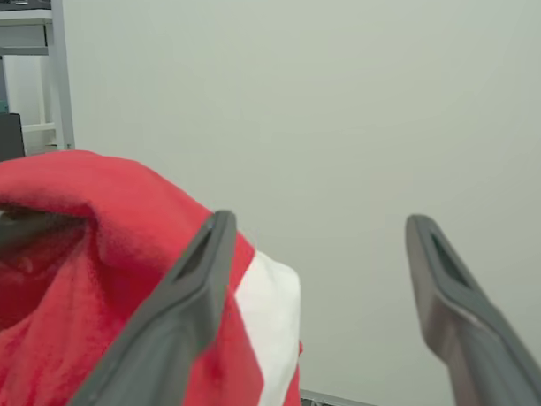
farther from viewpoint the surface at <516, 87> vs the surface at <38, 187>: The surface at <516, 87>
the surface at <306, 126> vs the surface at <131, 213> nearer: The surface at <131, 213>
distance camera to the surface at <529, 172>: 568 mm
